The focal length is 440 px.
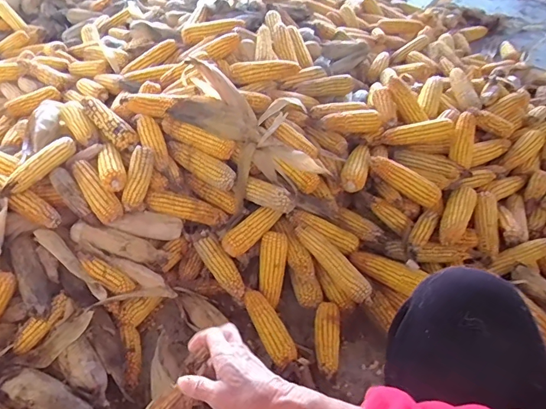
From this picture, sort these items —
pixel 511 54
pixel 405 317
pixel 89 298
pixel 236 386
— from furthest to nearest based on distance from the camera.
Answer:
pixel 511 54
pixel 89 298
pixel 405 317
pixel 236 386

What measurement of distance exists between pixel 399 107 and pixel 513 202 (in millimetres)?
378

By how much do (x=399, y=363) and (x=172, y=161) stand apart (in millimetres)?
625

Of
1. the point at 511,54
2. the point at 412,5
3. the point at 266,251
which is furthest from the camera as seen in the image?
the point at 412,5

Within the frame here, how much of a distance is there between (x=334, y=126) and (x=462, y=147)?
1.095 ft

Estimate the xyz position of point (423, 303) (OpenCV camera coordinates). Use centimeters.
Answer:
(15.9, 10.5, 47.6)

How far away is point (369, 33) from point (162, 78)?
0.962 meters

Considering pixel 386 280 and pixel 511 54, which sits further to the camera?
pixel 511 54

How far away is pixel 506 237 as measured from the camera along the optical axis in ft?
3.354

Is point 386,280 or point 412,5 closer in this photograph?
point 386,280

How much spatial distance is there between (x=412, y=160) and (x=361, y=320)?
0.417 metres

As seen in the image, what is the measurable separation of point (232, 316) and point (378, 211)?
41.0 cm

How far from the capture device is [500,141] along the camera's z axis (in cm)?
121.4

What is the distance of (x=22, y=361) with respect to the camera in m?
0.768

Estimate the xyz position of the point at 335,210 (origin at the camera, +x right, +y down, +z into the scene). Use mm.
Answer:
(145, 15, 1023)

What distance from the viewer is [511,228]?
1.025 meters

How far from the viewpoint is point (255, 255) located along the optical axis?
95.1cm

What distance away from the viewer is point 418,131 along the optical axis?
1.108 meters

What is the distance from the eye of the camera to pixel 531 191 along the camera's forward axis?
3.903 ft

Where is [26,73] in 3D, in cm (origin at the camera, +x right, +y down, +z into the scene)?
(-73.2, -39.0, 126.6)

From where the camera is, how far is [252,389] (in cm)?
42.1

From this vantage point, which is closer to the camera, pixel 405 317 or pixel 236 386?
pixel 236 386

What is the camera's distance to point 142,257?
0.899m
